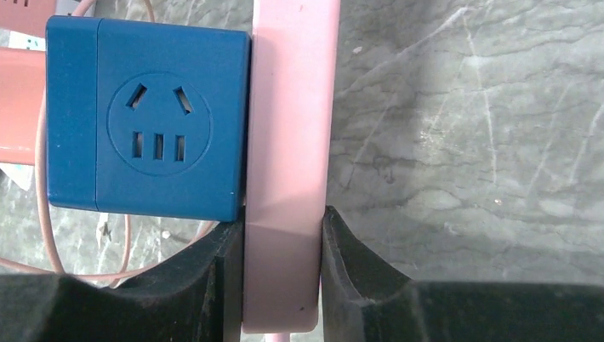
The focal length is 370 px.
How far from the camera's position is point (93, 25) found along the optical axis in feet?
0.347

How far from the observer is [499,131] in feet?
0.450

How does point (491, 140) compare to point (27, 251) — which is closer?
point (491, 140)

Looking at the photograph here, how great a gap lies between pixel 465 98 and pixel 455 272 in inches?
2.71

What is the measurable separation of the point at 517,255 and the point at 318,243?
0.074m

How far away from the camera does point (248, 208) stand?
0.120 meters

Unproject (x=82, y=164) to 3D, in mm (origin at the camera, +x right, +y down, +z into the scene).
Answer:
(-67, -2, 112)

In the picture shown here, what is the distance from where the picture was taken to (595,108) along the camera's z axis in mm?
121

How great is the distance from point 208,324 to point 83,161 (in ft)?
0.235

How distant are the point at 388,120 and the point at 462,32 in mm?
44

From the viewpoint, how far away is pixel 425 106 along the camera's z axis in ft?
0.499

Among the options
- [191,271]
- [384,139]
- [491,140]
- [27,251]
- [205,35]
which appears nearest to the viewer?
[191,271]

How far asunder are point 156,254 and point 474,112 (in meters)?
0.217

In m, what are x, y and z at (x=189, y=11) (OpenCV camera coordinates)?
(-0.072, -0.102, 0.234)

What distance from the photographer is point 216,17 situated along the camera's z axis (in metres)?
0.220

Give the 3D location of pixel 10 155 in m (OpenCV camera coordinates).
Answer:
(-0.104, -0.006, 0.130)

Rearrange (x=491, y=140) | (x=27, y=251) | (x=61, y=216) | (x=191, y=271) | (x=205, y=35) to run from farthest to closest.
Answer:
(x=27, y=251) > (x=61, y=216) > (x=491, y=140) > (x=205, y=35) > (x=191, y=271)

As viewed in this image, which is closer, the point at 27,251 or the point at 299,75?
the point at 299,75

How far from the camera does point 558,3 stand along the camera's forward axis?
0.126 m

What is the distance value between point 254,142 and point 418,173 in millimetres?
74

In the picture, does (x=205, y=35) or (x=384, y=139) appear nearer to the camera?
(x=205, y=35)

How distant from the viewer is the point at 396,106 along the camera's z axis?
0.159 meters

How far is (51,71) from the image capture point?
10.7 cm
